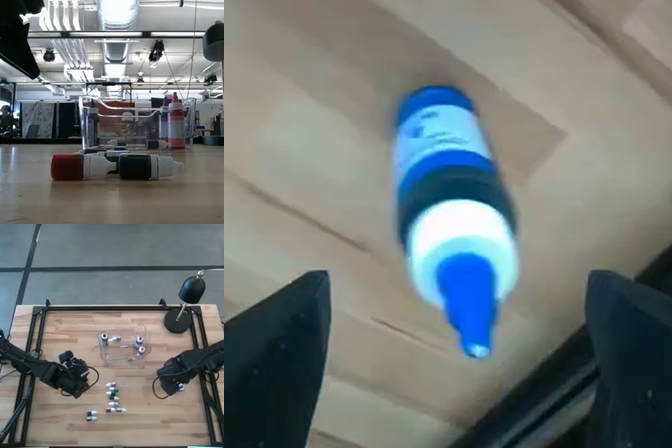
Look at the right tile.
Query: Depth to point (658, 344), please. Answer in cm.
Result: About 8.4cm from the camera.
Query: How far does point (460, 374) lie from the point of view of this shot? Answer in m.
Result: It's roughly 0.304m from the lens.
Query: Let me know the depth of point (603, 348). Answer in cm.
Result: Somewhere near 10.2cm.
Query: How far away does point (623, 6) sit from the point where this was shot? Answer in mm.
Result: Approximately 201mm.
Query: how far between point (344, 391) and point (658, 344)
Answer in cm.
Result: Straight line: 24.7cm.
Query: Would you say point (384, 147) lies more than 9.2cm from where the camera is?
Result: yes
